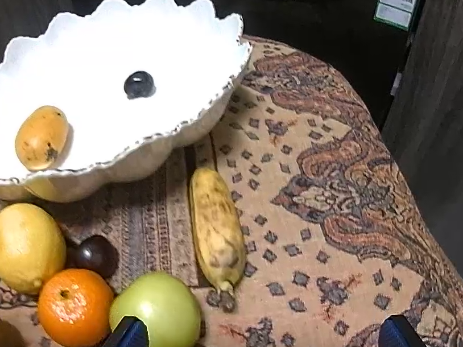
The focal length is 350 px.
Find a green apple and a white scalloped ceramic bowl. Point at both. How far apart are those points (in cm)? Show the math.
Green apple: pixel (161, 300), depth: about 16.4 cm
White scalloped ceramic bowl: pixel (79, 64), depth: about 32.6 cm
Offset across the image: about 26.7 cm
Depth offset = 32.6 - 16.4 = 16.2 cm
Distance = sqrt(offset across the image^2 + depth offset^2) = sqrt(26.7^2 + 16.2^2) = 31.2 cm
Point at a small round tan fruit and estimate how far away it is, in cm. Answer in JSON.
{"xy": [41, 139], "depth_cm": 23.3}
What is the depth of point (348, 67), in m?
0.436
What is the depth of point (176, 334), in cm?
16.3
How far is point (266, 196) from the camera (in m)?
0.255
